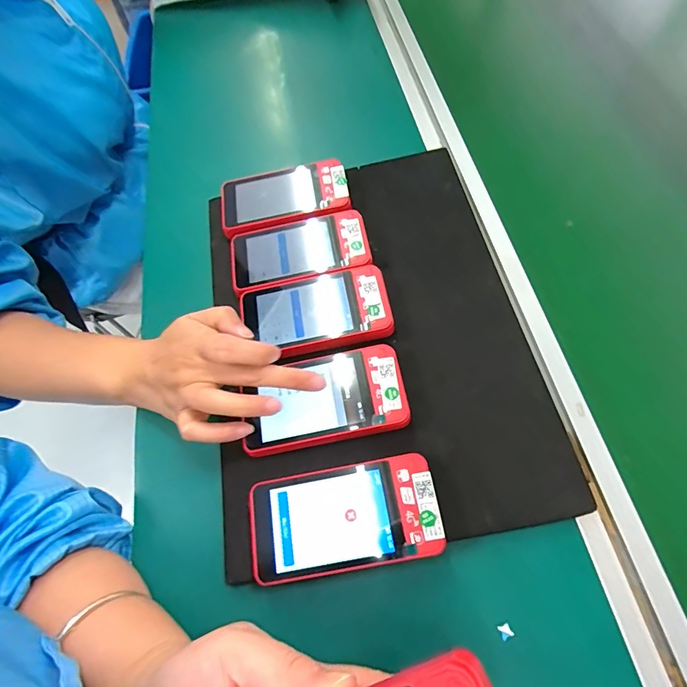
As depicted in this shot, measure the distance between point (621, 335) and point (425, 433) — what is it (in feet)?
3.46

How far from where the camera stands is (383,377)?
30.2 centimetres

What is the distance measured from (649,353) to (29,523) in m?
1.22

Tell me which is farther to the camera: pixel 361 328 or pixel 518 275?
pixel 518 275

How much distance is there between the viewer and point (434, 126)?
0.46m

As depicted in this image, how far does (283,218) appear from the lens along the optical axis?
14.68 inches

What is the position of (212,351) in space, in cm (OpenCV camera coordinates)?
(-8.0, 0.5, 25.5)

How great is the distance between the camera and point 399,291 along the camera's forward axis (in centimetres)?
35.9

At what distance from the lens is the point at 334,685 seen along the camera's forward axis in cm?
17.2

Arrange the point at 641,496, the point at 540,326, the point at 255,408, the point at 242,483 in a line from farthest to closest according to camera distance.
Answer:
1. the point at 641,496
2. the point at 540,326
3. the point at 242,483
4. the point at 255,408

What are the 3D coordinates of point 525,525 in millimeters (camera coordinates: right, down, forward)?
(119, 119, 274)

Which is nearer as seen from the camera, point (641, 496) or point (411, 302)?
point (411, 302)

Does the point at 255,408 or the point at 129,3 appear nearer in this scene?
the point at 255,408

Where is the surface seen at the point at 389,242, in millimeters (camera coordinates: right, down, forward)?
(42, -92, 382)

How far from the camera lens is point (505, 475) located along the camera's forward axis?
0.29 metres

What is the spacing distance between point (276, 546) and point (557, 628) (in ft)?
0.58

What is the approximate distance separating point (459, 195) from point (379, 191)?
0.07m

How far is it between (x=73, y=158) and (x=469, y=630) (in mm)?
592

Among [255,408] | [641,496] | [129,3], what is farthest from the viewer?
[129,3]

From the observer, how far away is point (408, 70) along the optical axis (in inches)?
20.09

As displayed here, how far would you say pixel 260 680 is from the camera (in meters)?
0.18

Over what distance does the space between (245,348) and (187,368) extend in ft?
0.15

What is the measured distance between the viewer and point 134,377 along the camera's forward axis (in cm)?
30.8
